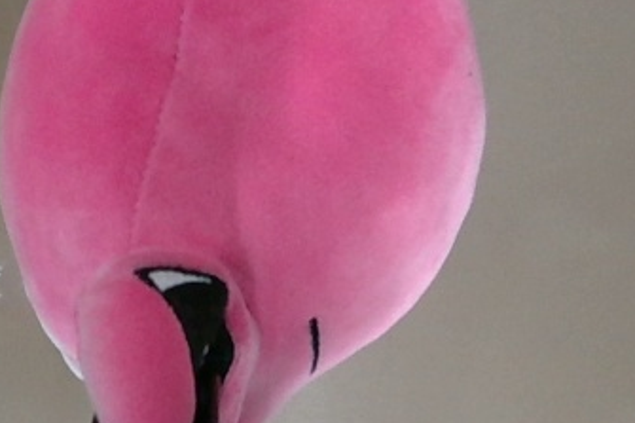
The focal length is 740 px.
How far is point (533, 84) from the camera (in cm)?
54.2
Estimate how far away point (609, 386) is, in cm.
72.7
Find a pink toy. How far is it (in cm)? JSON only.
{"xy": [243, 107], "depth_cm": 15.1}
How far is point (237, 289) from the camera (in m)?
0.137
